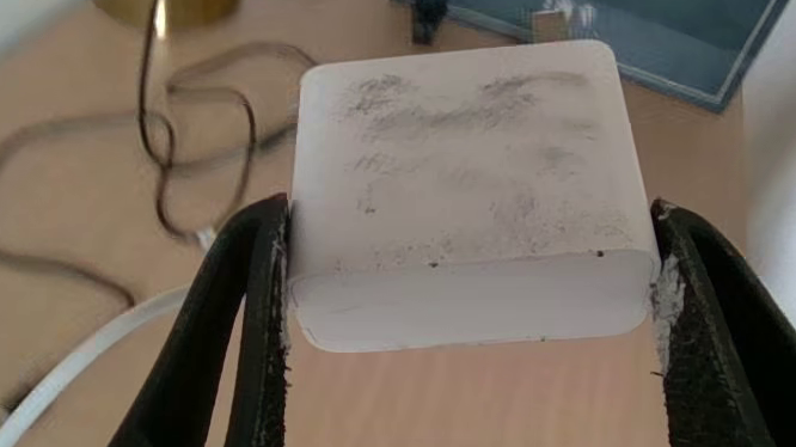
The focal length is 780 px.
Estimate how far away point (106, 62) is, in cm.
62.2
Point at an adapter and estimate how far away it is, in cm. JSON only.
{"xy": [466, 198], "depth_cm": 12.5}
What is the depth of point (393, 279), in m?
0.12
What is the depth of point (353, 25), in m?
0.72
